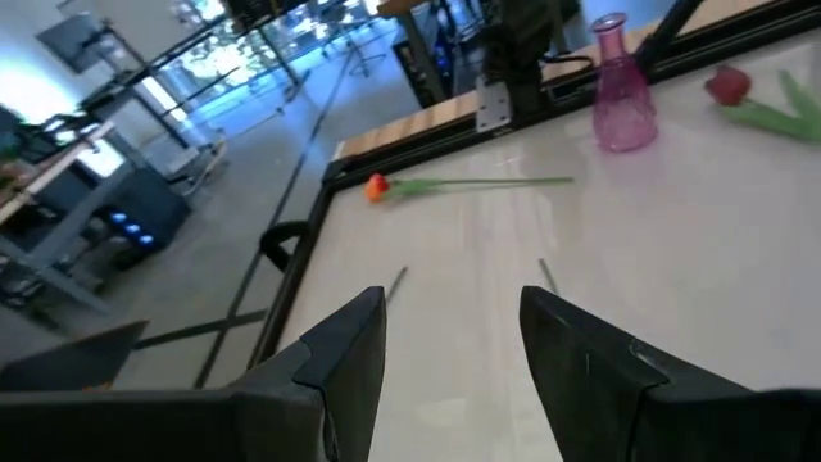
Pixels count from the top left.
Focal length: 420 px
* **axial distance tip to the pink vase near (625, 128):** 37.7cm.
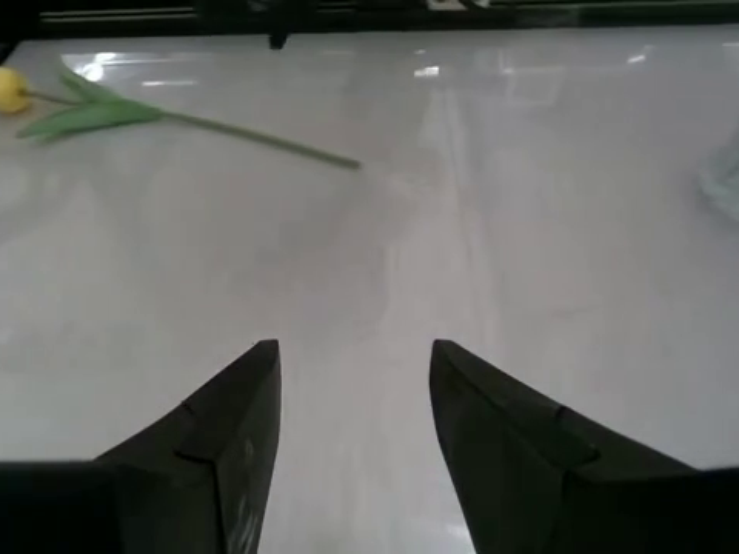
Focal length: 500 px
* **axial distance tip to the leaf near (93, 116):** 31.9cm.
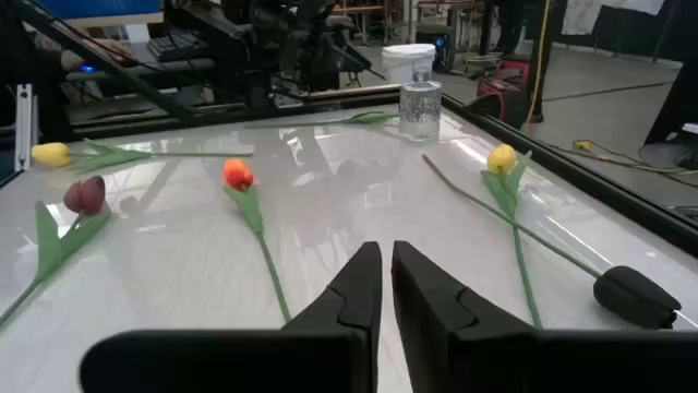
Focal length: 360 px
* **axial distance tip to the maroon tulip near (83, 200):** 28.3cm.
